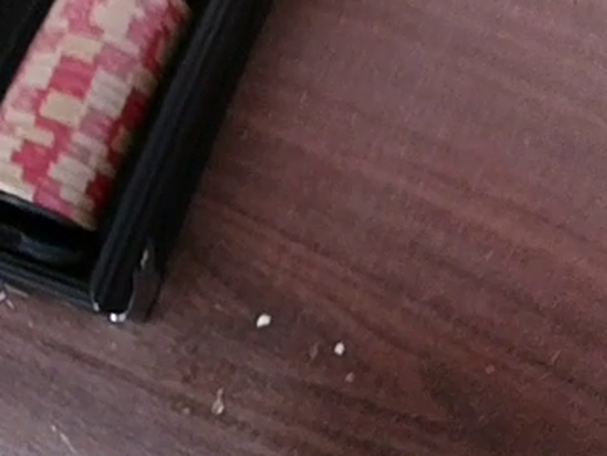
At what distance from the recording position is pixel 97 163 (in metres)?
0.150

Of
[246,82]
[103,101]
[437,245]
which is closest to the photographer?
[103,101]

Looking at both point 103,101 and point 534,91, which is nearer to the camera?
point 103,101

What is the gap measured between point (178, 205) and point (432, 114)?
77 mm

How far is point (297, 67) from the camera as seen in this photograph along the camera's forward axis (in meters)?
0.192

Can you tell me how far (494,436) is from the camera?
0.155 metres

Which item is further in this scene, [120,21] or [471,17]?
[471,17]

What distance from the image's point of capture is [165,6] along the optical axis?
16.1cm

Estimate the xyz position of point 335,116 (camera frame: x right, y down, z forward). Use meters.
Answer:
(0.010, -0.033, 0.186)

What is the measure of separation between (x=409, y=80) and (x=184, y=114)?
6.9 cm

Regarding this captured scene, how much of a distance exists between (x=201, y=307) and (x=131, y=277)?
0.026 m

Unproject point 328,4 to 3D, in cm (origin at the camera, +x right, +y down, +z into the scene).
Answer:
(0.9, -7.2, 19.9)

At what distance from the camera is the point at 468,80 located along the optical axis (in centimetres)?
18.6

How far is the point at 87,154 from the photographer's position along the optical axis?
0.486ft

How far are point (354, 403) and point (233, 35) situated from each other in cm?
10.6

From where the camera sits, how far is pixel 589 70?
0.602 feet

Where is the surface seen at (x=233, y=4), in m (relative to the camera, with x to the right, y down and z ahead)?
(-0.018, -0.062, 0.170)

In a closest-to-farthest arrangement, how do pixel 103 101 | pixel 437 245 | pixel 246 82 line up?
pixel 103 101
pixel 437 245
pixel 246 82

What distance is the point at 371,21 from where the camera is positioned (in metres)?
0.195

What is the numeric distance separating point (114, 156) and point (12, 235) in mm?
33

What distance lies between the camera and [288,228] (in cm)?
17.7

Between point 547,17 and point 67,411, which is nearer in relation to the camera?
point 67,411
